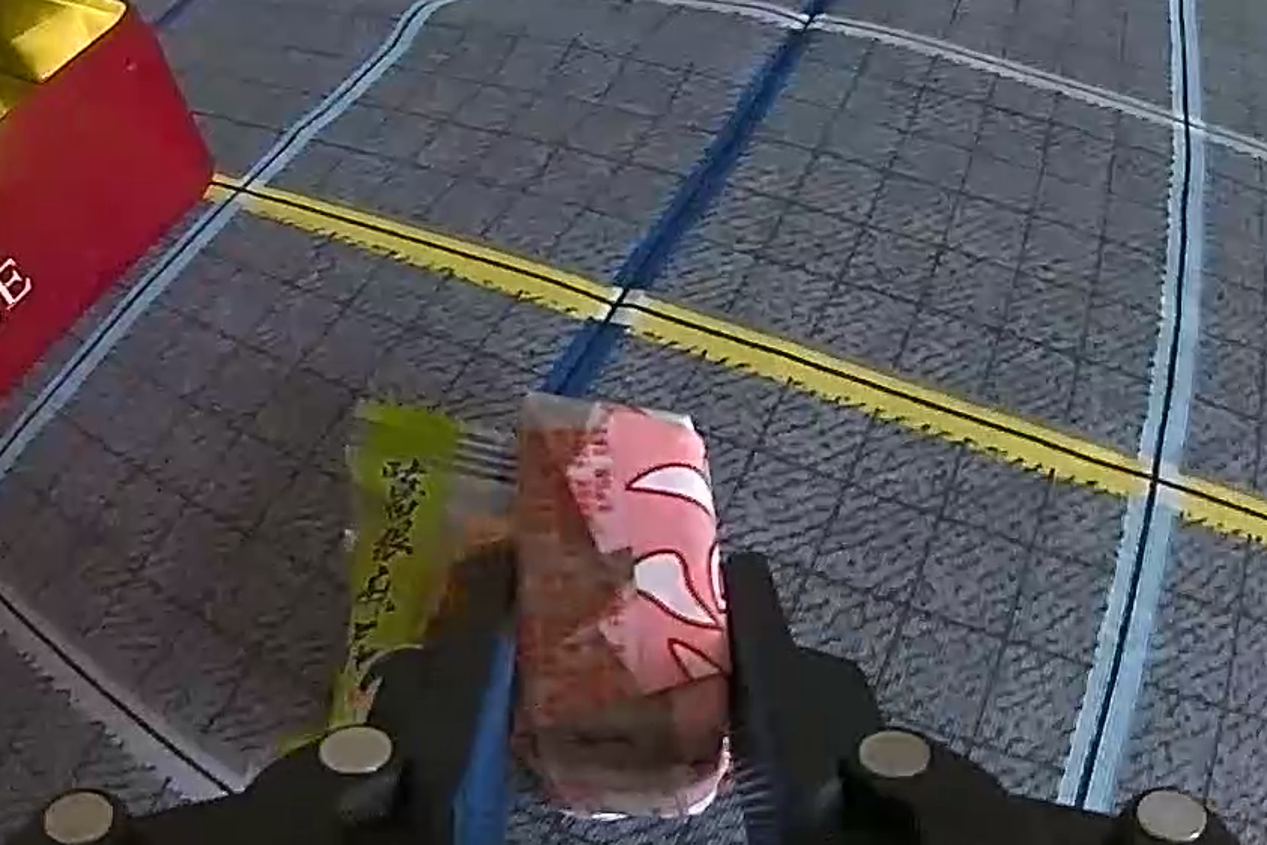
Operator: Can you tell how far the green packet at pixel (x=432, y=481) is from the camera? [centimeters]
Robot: 13.7 cm.
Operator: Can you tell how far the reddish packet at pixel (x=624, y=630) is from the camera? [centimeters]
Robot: 10.2 cm.
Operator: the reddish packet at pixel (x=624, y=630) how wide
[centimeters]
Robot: 2.4 cm.
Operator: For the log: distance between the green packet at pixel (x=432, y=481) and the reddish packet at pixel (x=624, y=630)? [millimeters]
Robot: 47 mm.
